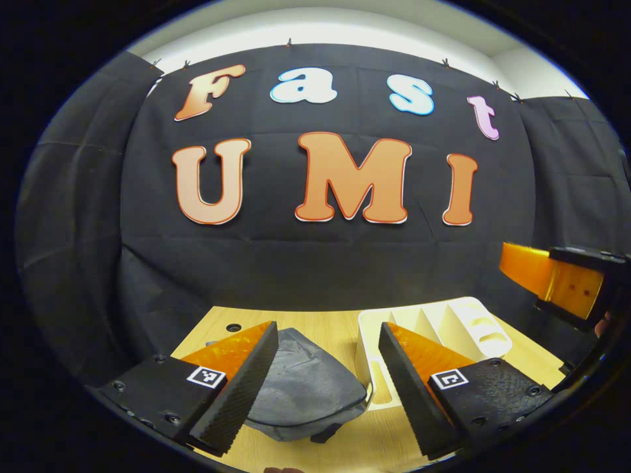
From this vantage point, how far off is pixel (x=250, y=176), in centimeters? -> I'd estimate 61.4 centimeters.
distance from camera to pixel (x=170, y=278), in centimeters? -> About 71.9 centimeters.
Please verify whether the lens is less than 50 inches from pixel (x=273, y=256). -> Yes
